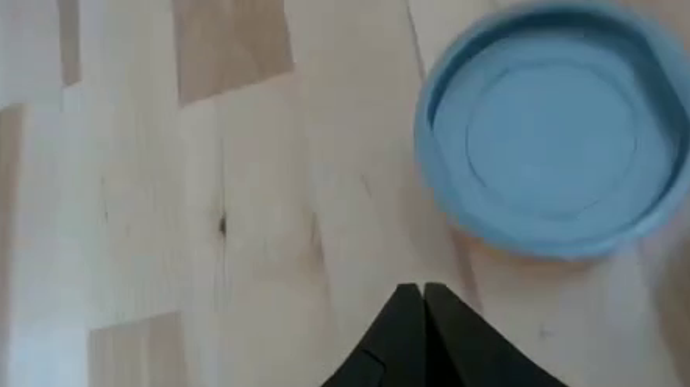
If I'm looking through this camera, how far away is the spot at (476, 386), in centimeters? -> 6.1 cm.
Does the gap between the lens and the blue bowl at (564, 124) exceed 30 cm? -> Nope
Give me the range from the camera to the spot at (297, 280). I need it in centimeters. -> About 15.8 cm from the camera.
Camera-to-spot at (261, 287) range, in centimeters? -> Estimated at 16.1 cm.
